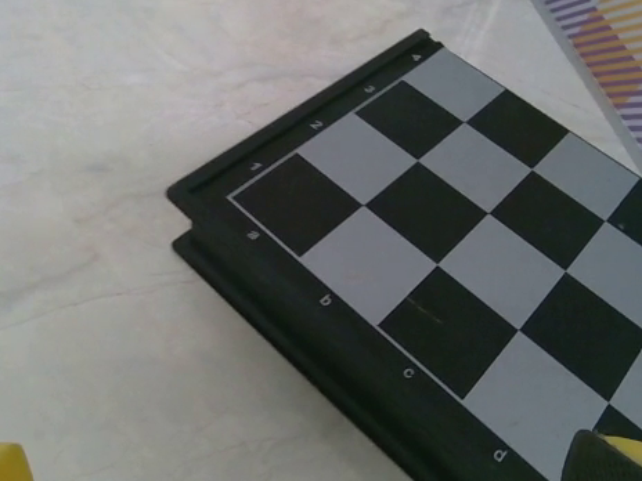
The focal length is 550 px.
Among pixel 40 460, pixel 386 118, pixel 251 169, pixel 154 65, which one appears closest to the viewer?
pixel 40 460

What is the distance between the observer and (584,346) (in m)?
0.212

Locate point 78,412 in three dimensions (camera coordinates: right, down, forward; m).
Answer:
(-0.095, 0.067, 0.204)

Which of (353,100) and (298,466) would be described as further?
(353,100)

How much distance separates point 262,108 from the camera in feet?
1.033

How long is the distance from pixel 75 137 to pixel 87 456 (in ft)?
0.541

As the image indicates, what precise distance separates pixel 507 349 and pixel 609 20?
371 millimetres

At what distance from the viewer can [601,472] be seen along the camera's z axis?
0.084 m

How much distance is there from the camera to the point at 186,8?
35.6cm

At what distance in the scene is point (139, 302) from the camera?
0.770ft

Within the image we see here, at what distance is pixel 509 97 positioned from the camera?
0.291 metres

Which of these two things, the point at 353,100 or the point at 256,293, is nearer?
the point at 256,293

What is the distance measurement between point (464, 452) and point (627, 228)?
13.8cm

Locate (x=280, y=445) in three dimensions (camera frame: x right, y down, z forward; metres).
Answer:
(-0.016, 0.081, 0.211)

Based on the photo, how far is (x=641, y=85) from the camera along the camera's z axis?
42.9 cm

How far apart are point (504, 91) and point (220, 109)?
154 mm

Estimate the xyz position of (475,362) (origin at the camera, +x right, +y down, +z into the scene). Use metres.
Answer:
(0.056, 0.045, 0.200)

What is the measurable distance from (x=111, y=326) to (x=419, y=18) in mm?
298

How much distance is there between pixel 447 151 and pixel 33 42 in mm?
247

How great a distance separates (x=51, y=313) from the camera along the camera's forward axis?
0.737 feet

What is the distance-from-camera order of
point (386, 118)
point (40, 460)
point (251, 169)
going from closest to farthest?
point (40, 460)
point (251, 169)
point (386, 118)

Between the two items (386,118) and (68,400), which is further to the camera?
(386,118)

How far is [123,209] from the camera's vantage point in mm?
261
